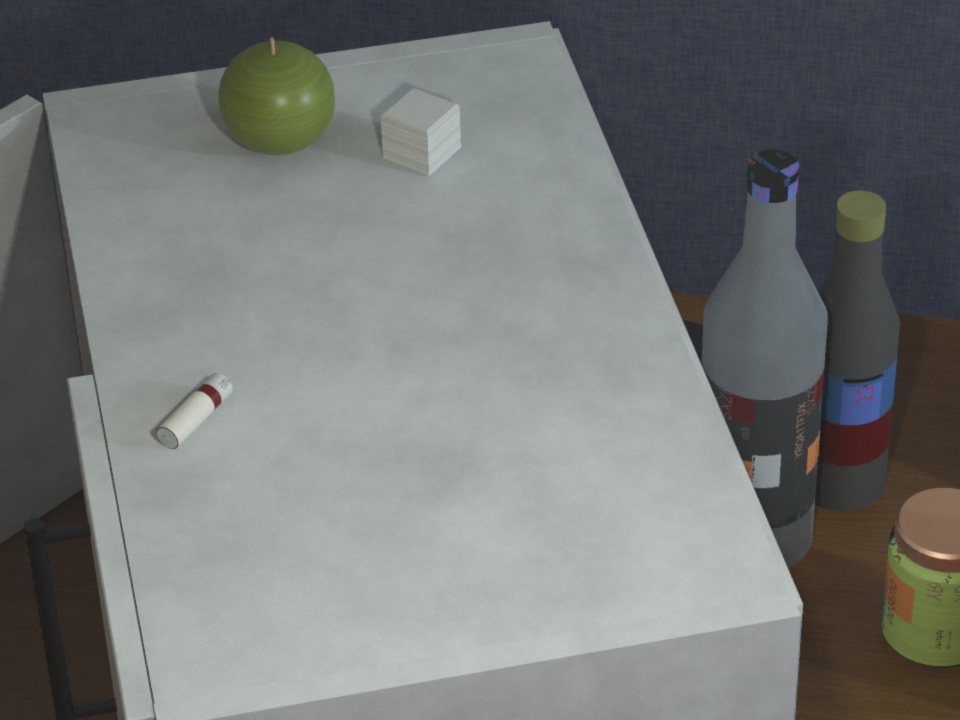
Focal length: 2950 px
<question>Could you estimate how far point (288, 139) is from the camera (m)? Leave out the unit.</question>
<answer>1.70</answer>
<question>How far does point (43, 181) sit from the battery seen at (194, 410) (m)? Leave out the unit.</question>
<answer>0.32</answer>
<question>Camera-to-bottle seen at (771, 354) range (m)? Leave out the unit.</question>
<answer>1.78</answer>
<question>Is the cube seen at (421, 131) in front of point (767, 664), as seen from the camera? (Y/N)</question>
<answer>N</answer>
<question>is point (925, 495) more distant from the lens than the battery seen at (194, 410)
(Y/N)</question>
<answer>Y</answer>
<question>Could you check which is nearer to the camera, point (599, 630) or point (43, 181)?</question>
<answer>point (599, 630)</answer>
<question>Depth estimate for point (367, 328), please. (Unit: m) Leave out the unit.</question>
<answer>1.61</answer>
